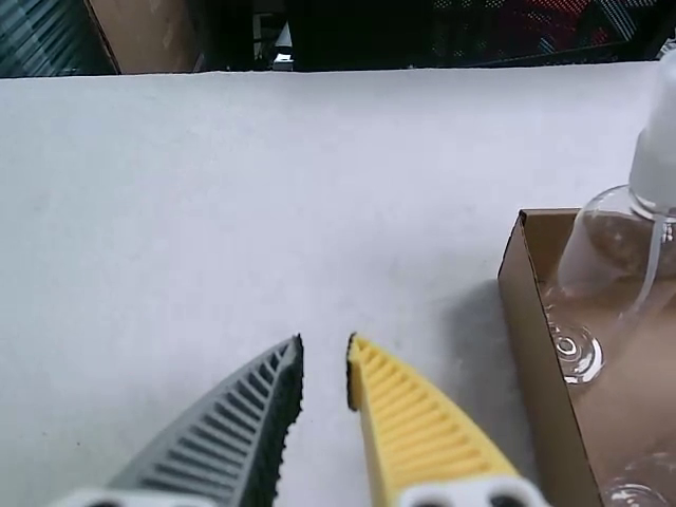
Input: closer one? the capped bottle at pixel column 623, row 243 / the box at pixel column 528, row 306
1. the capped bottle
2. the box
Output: 1
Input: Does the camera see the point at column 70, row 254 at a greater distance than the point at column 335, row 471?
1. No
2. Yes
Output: 2
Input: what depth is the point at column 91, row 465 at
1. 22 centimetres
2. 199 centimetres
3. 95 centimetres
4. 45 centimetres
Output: 1
